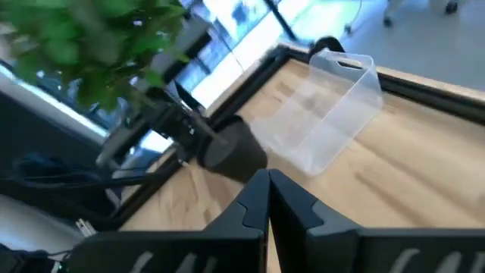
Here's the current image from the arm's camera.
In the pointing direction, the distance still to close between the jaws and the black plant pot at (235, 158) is 28.7 cm.
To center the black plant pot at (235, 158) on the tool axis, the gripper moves 3.2 cm left and 12.8 cm down.
